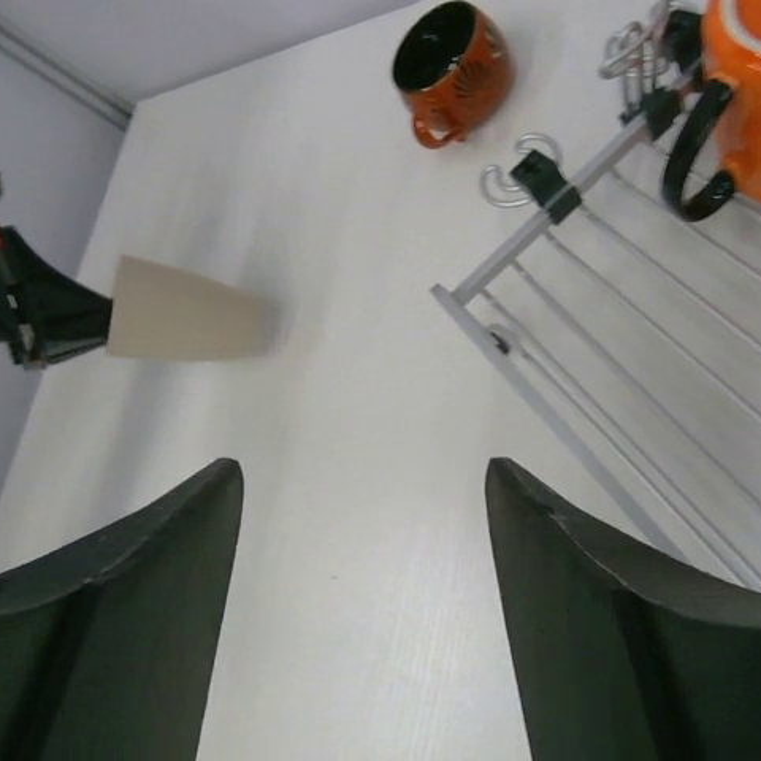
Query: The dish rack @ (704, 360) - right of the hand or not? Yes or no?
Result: yes
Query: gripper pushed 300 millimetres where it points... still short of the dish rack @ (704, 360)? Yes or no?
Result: no
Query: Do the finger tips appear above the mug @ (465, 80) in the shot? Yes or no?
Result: no
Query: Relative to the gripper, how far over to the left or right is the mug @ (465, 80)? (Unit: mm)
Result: right 64 millimetres
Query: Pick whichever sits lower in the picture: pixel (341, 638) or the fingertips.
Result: pixel (341, 638)
